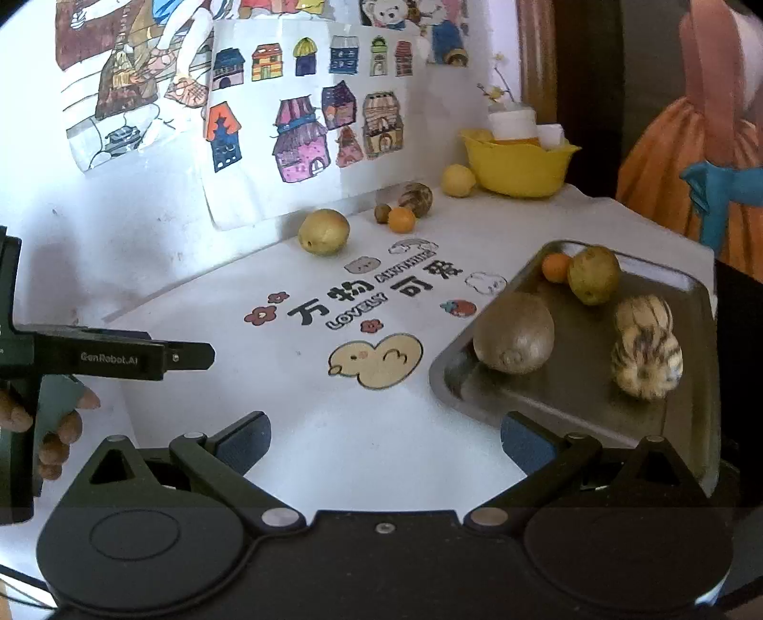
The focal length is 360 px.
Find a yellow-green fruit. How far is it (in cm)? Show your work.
Pixel: (324, 232)
Endpoints: (301, 224), (347, 240)
Apparent size = sqrt((347 - 301)^2 + (240 - 224)^2) = 49 px
True size: about 5.5 cm
Distance from the camera = focal length * true size / apparent size = 360 * 5.5 / 49 = 40.4 cm
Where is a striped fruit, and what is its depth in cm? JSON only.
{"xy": [417, 200], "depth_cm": 46.9}
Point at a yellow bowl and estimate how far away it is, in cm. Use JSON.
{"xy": [520, 167], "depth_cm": 48.8}
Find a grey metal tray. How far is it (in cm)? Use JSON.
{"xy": [682, 420], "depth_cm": 17.8}
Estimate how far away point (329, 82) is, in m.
0.377
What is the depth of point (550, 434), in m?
0.093
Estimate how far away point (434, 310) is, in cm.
31.0
